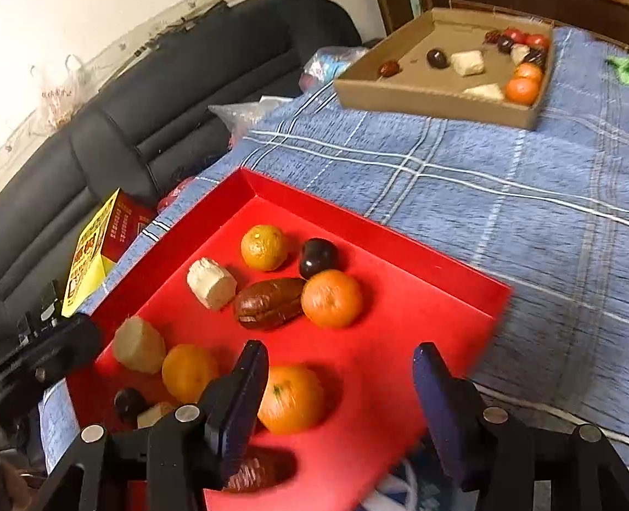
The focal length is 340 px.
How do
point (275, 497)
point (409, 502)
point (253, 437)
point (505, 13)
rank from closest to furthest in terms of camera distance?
point (409, 502) < point (275, 497) < point (253, 437) < point (505, 13)

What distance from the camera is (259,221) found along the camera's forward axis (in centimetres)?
27.4

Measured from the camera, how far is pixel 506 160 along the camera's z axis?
0.228 m

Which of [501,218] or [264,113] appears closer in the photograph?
[501,218]

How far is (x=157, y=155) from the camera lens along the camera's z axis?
37.35 inches

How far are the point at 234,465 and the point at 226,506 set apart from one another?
0.376 feet

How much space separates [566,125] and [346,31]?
106.8 centimetres

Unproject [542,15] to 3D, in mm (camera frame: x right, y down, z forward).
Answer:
(521, -576, 505)

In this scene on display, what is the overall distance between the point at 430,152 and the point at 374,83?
3.68 inches

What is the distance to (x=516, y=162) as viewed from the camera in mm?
223

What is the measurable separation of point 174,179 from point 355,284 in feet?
3.095

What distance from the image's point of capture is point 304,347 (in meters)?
0.191

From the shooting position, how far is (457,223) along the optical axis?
21.0 cm

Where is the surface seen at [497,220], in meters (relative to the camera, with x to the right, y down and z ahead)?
(0.121, -0.024, 0.200)

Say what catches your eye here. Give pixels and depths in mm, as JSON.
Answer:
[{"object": "blue checked cloth", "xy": [591, 267], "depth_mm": 155}, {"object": "brown cardboard tray", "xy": [432, 99], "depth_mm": 263}]

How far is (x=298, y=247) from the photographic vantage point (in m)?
0.242

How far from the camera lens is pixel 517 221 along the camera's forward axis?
0.194 m

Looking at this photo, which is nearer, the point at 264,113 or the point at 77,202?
the point at 264,113
